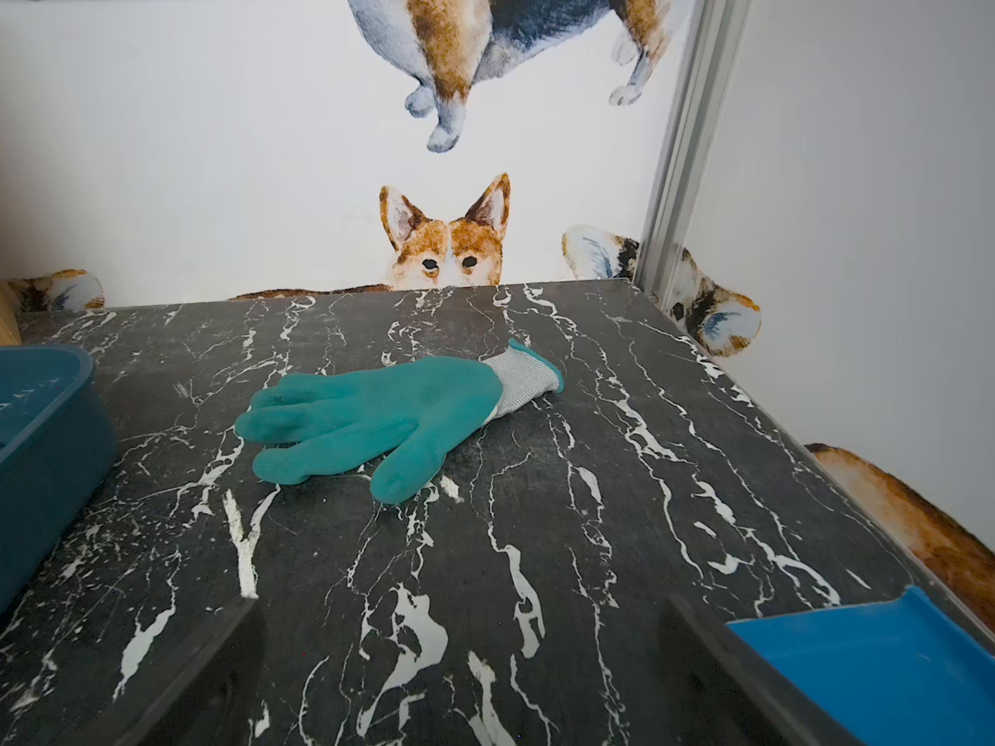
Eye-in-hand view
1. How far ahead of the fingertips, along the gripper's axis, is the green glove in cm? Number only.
18.7
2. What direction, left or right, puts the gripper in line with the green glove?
left
